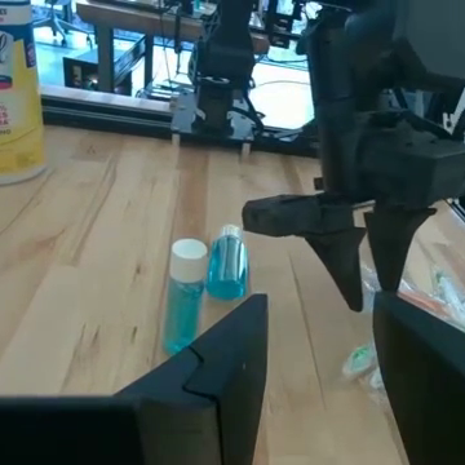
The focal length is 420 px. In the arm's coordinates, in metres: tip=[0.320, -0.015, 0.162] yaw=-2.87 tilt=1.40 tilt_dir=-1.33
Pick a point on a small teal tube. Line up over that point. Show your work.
Small teal tube: at (227, 262)
Going straight down, the gripper lands: below the image
Offset right in the image ≈ -0.038 m
Offset up in the image ≈ 0.232 m
Image right, in the arm's axes = (cos(yaw), sin(yaw)) = (cos(-2.87), sin(-2.87)) = (-0.963, -0.268)
Image up, in the arm's axes = (-sin(yaw), cos(yaw)) = (0.268, -0.963)
Move = offset right · image right + offset up · image up = -0.038 · (-0.963, -0.268) + 0.232 · (0.268, -0.963) = (0.099, -0.213) m
Target = tip + move = (0.320, -0.015) + (0.099, -0.213) = (0.419, -0.228) m
Distance to move = √(0.099² + (-0.213)²) = 0.235 m
Lined up before moving (within 0.02 m)? 0.235 ≥ 0.02, so no
